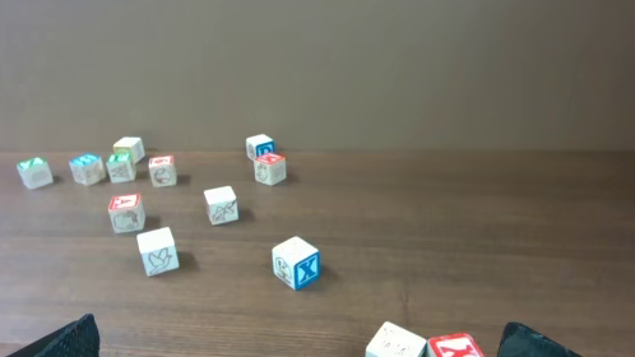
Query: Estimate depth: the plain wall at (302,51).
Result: 0.554 m
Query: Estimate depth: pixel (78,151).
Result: 0.629 m
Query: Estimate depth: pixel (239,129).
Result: 0.610 m
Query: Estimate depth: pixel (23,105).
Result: 0.600 m
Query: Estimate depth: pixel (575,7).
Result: 0.517 m
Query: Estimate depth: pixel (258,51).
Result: 0.555 m
